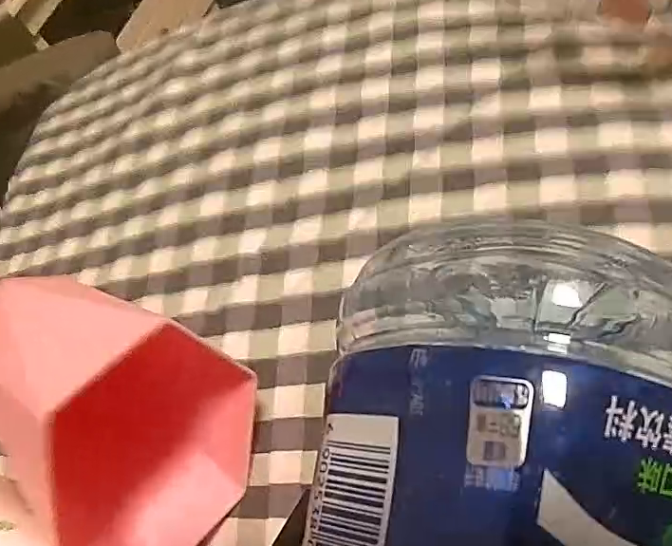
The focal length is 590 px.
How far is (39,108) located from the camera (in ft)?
1.863

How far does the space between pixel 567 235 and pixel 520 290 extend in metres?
0.013

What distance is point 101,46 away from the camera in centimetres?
56.2

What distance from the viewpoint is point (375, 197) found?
7.29 inches

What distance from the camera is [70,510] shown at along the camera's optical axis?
113mm

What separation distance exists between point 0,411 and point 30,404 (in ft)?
0.094

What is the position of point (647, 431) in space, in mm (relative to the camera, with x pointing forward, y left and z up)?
(67, -41, -21)

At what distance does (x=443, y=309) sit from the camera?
8.0 cm

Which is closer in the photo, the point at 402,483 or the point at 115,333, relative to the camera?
the point at 402,483

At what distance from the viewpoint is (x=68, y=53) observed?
0.553 meters

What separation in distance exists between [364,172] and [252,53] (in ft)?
0.337

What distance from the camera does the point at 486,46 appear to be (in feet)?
0.659

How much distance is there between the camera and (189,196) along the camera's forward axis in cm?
22.1

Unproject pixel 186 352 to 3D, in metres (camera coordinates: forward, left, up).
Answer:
(0.134, 0.036, -0.017)

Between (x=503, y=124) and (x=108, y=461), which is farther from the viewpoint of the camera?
(x=503, y=124)

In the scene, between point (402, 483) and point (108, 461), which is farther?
point (108, 461)

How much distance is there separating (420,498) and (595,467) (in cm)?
2.3

